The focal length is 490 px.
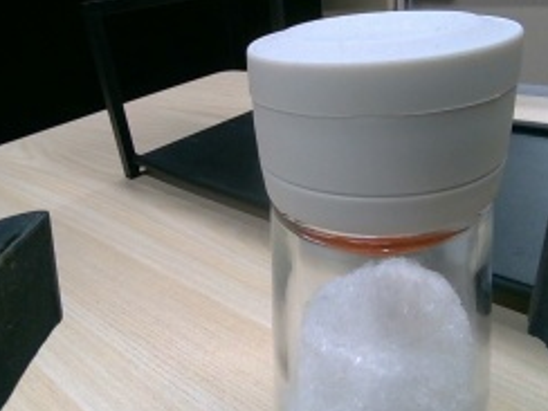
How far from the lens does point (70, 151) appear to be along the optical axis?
0.461 m

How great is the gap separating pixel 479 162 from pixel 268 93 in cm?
4.2

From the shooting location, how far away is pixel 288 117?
3.66 inches

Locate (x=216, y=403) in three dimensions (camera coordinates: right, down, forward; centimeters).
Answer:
(-2.2, 7.4, 18.5)

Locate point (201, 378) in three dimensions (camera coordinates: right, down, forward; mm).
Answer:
(-30, 69, 196)

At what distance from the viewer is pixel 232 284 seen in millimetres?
251

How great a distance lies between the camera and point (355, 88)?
8.4 cm

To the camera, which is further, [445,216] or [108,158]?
[108,158]

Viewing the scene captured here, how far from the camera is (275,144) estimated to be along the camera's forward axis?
9.9 centimetres

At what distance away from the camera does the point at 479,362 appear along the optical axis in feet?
0.401

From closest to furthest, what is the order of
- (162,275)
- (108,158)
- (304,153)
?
(304,153)
(162,275)
(108,158)

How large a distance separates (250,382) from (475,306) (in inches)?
4.16

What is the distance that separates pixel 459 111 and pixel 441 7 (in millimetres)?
1654

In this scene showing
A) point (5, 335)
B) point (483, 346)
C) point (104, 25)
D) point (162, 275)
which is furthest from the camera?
point (104, 25)

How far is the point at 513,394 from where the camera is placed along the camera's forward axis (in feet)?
0.587

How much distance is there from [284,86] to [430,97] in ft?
0.084

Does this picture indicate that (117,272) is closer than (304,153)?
No

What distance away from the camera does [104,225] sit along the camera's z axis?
0.320 m

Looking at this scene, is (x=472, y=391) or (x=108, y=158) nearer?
(x=472, y=391)

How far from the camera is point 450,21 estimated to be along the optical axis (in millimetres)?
103

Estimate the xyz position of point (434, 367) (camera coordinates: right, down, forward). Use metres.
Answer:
(0.036, 0.037, 0.114)

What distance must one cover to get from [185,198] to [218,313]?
0.133 meters

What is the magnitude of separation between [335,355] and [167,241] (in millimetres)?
197
